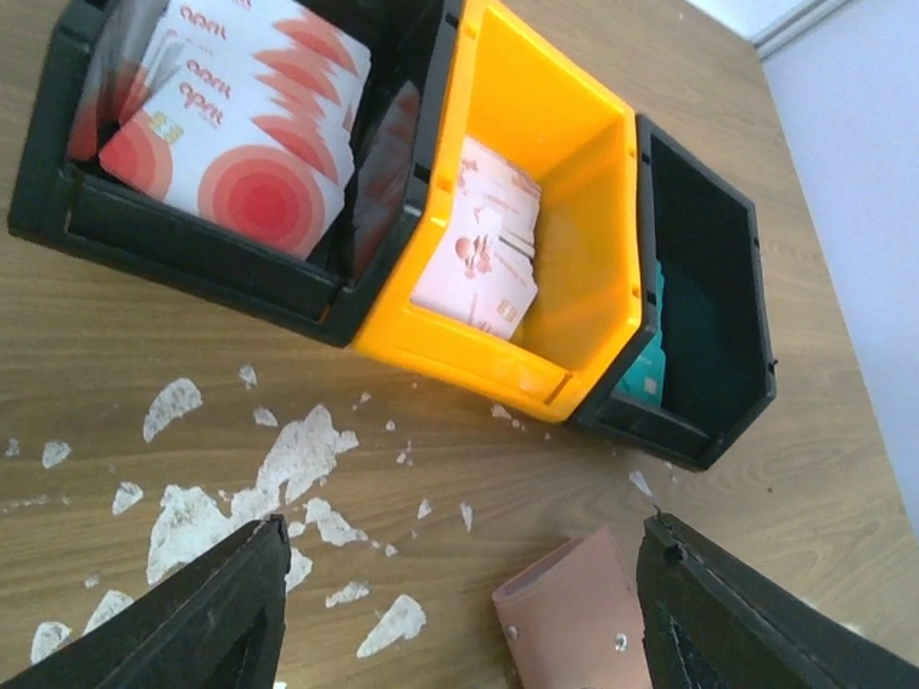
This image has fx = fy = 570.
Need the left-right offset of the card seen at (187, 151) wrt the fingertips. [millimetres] left by 111
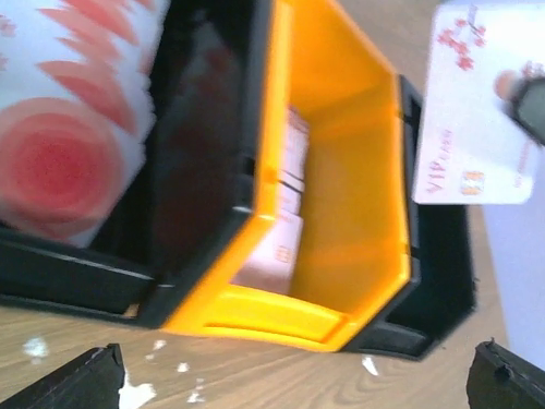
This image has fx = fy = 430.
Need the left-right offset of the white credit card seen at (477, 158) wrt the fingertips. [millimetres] right by 85
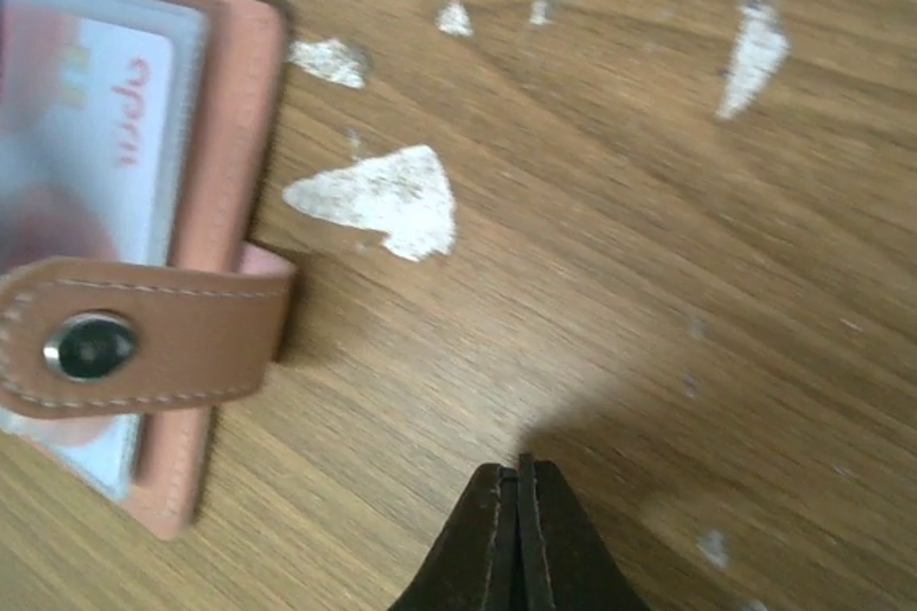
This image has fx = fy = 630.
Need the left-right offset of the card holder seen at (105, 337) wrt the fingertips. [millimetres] left by 56
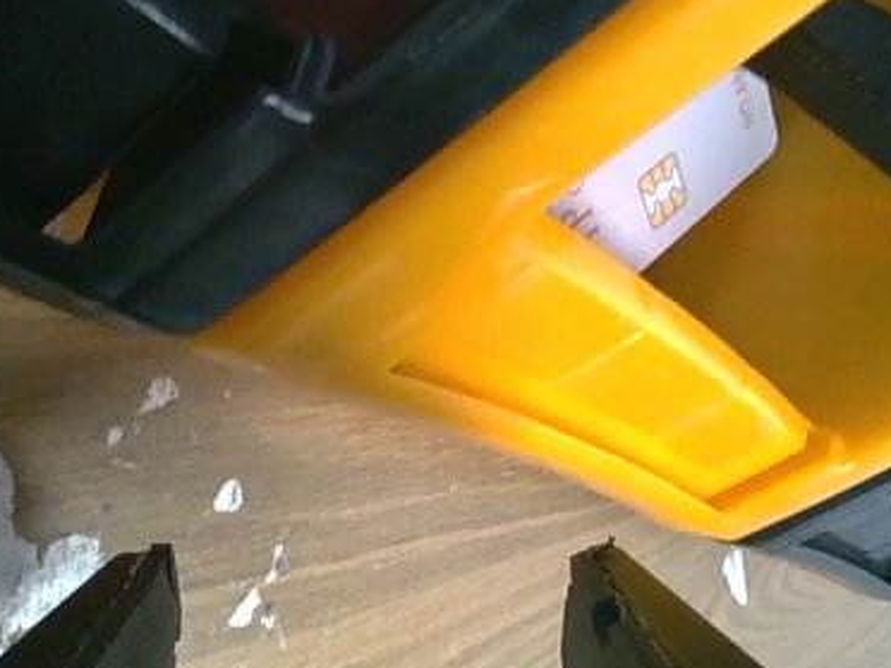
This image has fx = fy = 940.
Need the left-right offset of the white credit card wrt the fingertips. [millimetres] right by 45
